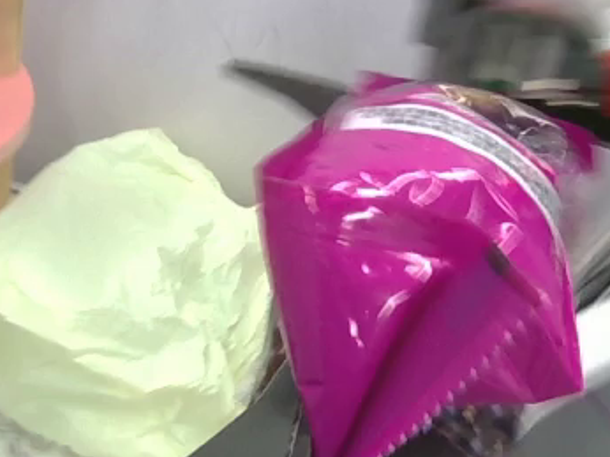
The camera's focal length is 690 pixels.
camera to the surface at column 404, row 113 longer than camera to the surface at column 251, row 293?
Nope

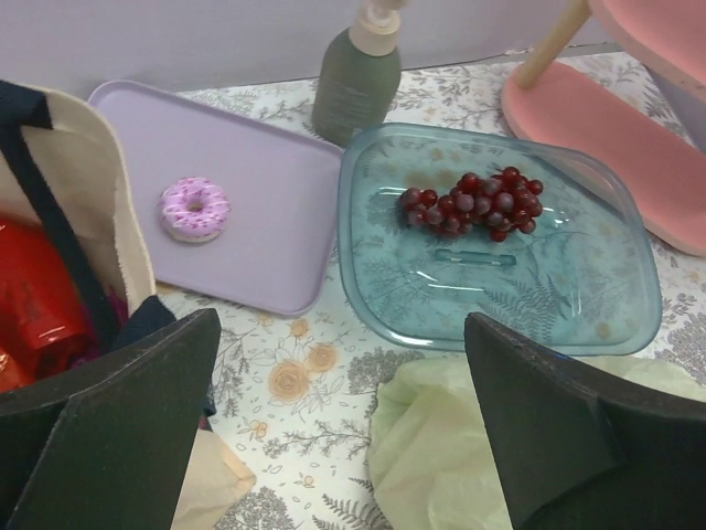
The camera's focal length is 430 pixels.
camera to the surface at column 506, row 335 longer than camera to the surface at column 201, row 239?
Nope

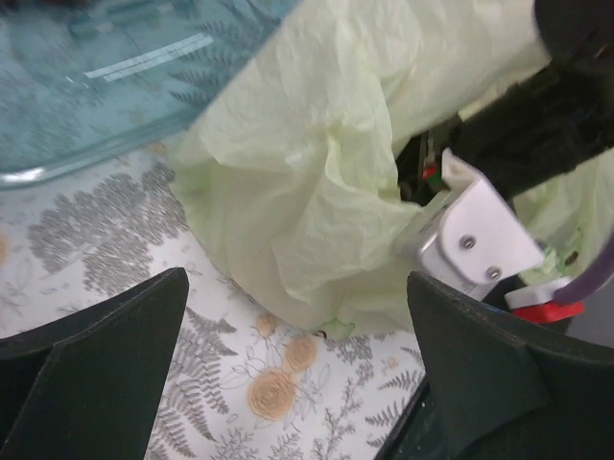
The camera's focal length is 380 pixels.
camera to the surface at column 345, row 424 longer than camera to the surface at column 469, row 288?
Yep

